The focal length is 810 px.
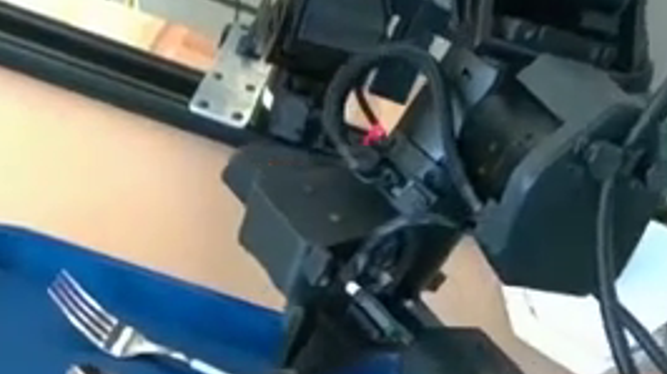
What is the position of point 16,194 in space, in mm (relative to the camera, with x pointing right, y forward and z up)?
(-246, 626, -6)

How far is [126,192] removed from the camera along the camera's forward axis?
2.220 ft

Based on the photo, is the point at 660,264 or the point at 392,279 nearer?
the point at 392,279

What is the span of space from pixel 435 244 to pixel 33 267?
1.052ft

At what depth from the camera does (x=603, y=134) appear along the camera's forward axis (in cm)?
28.9

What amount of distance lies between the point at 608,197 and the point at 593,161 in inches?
0.68

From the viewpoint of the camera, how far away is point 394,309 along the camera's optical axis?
37.8 centimetres

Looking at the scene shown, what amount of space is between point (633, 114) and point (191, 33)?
0.705m

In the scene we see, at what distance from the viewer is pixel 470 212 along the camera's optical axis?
350mm

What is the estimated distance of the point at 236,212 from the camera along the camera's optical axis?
705 mm

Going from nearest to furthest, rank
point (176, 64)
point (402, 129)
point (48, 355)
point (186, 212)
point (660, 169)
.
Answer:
point (660, 169)
point (402, 129)
point (48, 355)
point (186, 212)
point (176, 64)

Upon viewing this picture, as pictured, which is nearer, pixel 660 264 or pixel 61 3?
pixel 660 264

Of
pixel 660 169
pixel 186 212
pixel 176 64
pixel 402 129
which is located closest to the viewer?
pixel 660 169

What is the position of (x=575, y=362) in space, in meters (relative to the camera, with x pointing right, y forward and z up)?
(0.203, 0.675, -0.148)

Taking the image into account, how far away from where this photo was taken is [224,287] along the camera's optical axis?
0.620 metres

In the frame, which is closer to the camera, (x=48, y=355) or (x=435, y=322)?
(x=435, y=322)

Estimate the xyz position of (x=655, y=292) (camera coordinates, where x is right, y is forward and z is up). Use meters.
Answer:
(0.245, 0.618, -0.081)

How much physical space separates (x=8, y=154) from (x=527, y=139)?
49.4cm

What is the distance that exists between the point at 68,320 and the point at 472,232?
1.020 feet

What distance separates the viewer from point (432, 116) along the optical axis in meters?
0.358

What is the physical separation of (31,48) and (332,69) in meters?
0.312

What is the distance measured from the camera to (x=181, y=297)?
565 mm

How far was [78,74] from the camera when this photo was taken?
0.780m
